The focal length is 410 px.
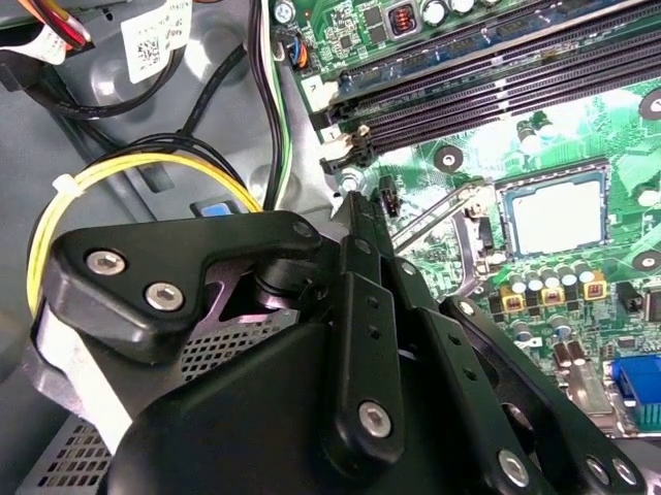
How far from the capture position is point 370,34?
0.481 ft

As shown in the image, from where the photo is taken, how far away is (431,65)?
124 mm

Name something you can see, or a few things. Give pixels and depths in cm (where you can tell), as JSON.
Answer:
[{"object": "cpu", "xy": [552, 211], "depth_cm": 17.0}, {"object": "yellow cable", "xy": [124, 162]}]

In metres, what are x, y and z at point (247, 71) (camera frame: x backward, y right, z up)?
(-0.171, -0.035, 0.073)

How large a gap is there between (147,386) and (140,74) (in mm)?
64

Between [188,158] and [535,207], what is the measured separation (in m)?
0.14

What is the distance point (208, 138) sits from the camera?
0.635 feet

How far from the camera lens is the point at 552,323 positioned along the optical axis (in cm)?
21.4

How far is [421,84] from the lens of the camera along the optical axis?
0.15 metres

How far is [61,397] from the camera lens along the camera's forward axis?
80 mm

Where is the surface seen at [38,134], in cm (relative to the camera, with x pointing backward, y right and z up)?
(-18.5, -13.3, 5.1)

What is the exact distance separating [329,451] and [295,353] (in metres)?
0.02

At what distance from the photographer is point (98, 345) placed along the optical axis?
0.07 m

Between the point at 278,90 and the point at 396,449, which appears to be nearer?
the point at 396,449

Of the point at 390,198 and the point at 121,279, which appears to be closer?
the point at 121,279

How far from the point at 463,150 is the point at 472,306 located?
73 mm

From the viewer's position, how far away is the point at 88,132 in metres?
0.19

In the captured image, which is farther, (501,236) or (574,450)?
(501,236)
